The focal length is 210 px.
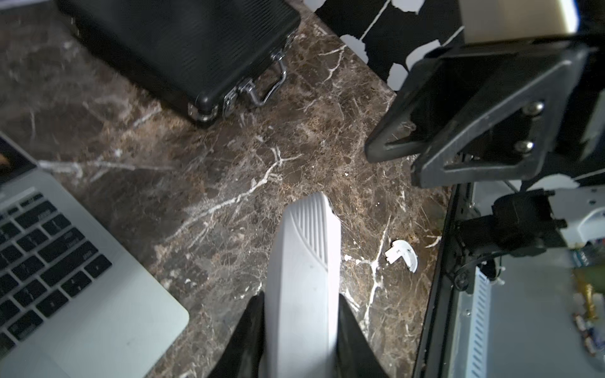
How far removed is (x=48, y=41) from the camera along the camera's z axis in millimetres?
275

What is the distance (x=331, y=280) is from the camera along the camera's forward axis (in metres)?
0.075

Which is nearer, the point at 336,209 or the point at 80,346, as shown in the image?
the point at 80,346

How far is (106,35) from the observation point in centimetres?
24.6

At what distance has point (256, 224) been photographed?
292 millimetres

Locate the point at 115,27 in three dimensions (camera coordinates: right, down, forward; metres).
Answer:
(-0.213, -0.171, 0.248)

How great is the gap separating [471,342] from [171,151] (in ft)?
1.809

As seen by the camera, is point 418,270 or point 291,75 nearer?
point 418,270

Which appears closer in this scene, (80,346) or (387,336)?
(80,346)

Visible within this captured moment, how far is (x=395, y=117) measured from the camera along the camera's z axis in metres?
0.134

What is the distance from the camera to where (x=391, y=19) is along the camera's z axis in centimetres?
54.3

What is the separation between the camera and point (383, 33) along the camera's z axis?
22.44 inches

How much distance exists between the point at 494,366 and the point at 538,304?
0.231 meters

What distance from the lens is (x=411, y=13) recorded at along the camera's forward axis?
51.4 cm

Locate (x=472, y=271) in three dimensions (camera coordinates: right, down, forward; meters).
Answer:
(0.343, 0.162, 0.414)

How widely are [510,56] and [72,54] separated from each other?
0.454 metres

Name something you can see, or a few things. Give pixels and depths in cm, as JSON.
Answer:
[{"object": "mouse", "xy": [304, 261], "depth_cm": 7.7}, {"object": "flat black ribbed case", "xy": [183, 42], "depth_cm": 27.8}]

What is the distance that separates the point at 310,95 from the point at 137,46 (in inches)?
11.13
